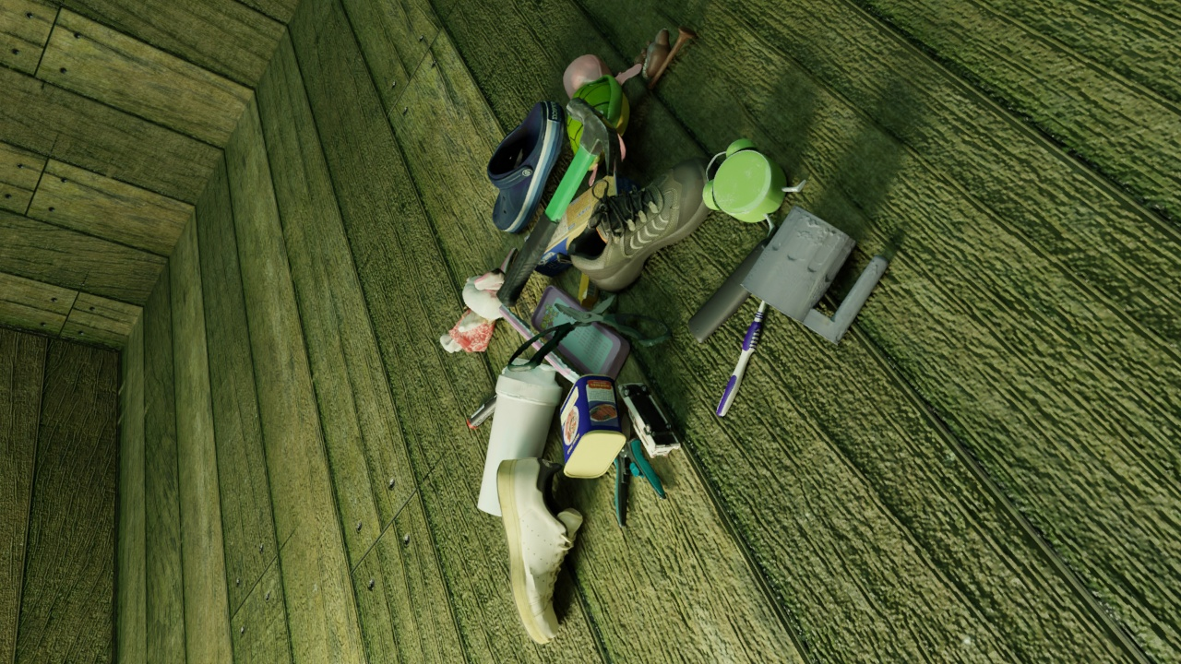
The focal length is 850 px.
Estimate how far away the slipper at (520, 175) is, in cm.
134.0
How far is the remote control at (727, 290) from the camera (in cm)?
102.3
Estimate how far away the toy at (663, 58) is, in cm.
122.4
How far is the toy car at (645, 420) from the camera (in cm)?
106.8
